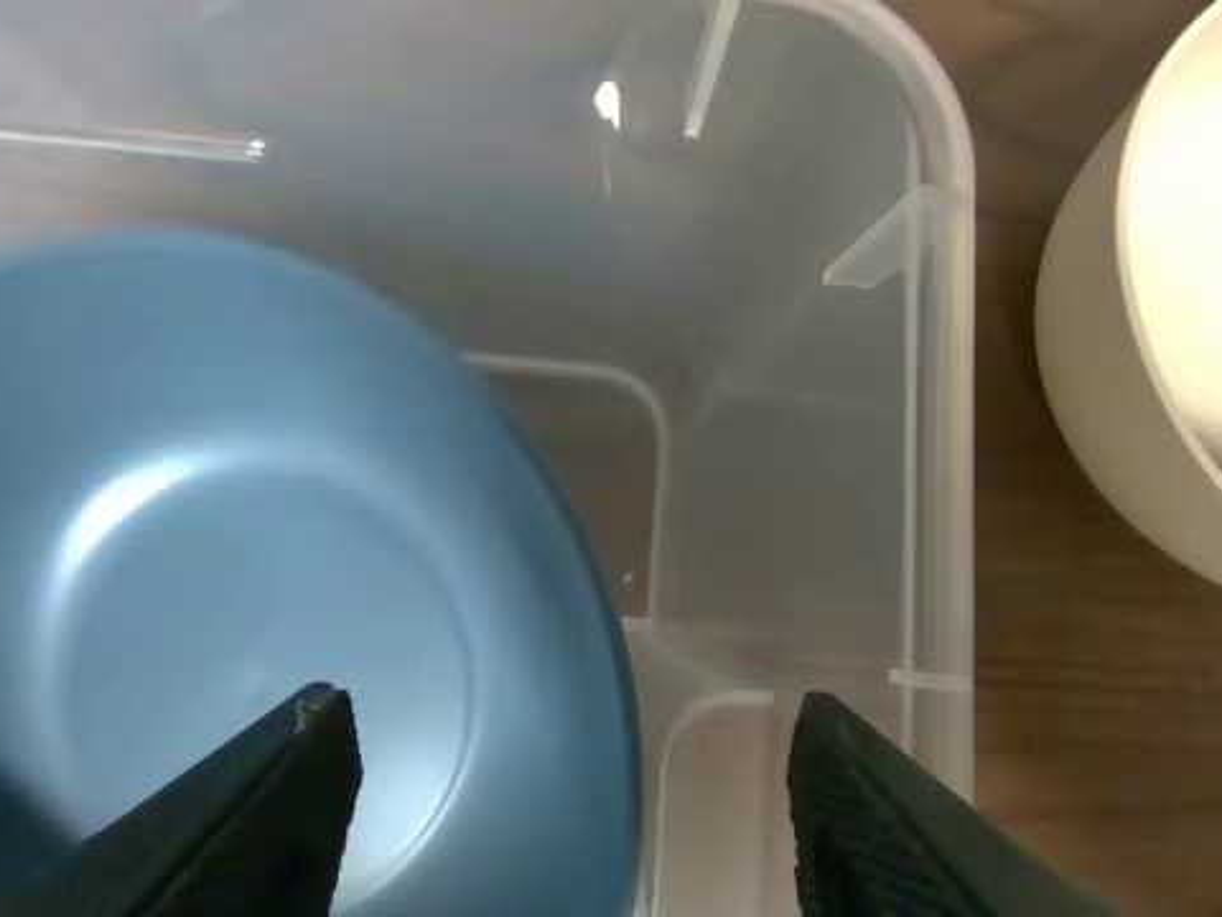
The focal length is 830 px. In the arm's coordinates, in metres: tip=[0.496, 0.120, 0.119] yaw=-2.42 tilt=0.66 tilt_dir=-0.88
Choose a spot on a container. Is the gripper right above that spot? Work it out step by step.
Container: at (640, 182)
Where the gripper would land: (557, 721)
Offset right in the picture ≈ 0.024 m
Offset up in the picture ≈ 0.144 m
Picture right, in the arm's axes = (cos(yaw), sin(yaw)) = (cos(-2.42), sin(-2.42)) = (-0.751, -0.661)
Picture up, in the arm's axes = (-sin(yaw), cos(yaw)) = (0.661, -0.751)
Move = offset right × picture right + offset up × picture up = 0.024 × (-0.751, -0.661) + 0.144 × (0.661, -0.751) = (0.077, -0.124) m
New position = tip + move = (0.496, 0.120) + (0.077, -0.124) = (0.573, -0.004) m
Distance to move = √(0.077² + (-0.124)²) = 0.146 m
Lined up (within 0.02 m)? 0.146 ≥ 0.02, so no
